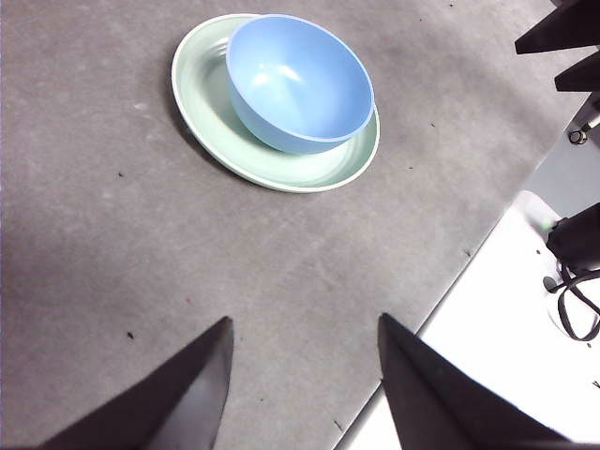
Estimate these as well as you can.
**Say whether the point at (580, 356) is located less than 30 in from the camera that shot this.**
Yes

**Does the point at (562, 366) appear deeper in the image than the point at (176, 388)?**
Yes

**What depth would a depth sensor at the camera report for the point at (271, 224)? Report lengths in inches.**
14.2

